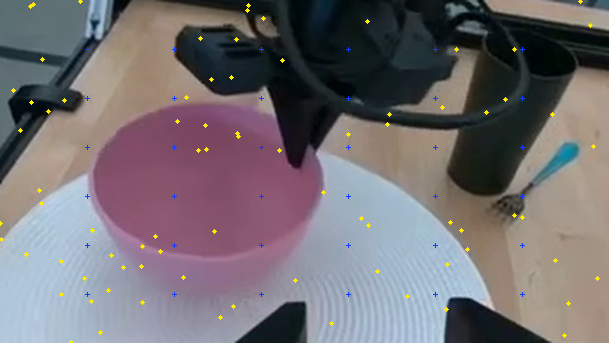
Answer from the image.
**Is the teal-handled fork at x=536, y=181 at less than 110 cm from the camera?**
Yes.

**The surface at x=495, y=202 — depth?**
About 51.3 cm.

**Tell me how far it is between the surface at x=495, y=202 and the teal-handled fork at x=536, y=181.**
About 5.5 cm.

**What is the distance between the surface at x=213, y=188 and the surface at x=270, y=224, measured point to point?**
About 4.9 cm.

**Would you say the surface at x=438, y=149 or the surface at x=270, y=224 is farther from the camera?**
The surface at x=438, y=149.

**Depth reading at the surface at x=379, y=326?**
About 39.7 cm.

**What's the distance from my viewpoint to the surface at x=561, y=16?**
About 80.4 cm.

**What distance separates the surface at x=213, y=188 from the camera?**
About 42.2 cm.

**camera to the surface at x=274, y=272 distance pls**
About 42.2 cm.

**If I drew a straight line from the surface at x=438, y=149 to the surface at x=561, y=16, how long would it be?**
About 38.0 cm.

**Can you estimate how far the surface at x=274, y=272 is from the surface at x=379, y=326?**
About 8.6 cm.

